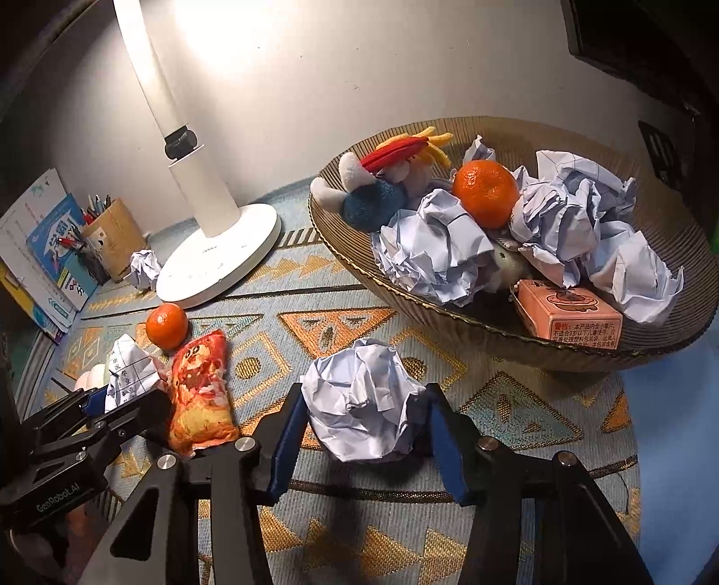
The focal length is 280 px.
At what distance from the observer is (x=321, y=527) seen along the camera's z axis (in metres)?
0.100

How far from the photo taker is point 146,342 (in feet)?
0.694

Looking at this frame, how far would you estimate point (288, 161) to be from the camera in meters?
0.278

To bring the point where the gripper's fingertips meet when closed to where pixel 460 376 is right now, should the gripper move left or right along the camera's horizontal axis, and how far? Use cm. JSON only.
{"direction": "right", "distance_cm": 4.9}

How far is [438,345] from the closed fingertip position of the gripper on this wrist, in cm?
5.0

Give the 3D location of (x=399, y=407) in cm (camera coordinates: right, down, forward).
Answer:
(1.3, 3.2, 9.7)

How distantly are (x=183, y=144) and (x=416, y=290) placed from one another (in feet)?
0.888

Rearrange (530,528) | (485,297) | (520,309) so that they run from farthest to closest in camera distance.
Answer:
(485,297)
(520,309)
(530,528)

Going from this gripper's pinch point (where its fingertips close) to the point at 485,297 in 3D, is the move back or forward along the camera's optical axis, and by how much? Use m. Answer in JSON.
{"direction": "forward", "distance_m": 0.021}

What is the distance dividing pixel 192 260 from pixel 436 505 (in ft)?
0.978

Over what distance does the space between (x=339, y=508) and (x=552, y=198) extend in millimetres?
168

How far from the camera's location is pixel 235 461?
6.5cm

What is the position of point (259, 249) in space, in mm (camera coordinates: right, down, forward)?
(-92, -61, 227)

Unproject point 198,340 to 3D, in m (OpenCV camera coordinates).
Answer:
(-0.114, 0.015, 0.167)

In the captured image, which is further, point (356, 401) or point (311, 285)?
point (311, 285)

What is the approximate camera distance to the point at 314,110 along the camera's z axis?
0.750ft

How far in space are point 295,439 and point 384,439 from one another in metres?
0.033

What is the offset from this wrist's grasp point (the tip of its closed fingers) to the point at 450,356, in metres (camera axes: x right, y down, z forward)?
(0.046, -0.017, 0.014)

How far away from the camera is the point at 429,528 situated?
0.091 meters

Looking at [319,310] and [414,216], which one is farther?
[319,310]

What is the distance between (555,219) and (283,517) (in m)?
0.188

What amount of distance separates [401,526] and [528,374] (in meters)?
0.097

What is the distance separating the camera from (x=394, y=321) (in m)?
0.165

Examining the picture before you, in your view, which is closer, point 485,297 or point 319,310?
point 485,297

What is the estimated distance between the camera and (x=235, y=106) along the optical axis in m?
0.220

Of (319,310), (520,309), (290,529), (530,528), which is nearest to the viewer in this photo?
(530,528)

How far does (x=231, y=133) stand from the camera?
248mm
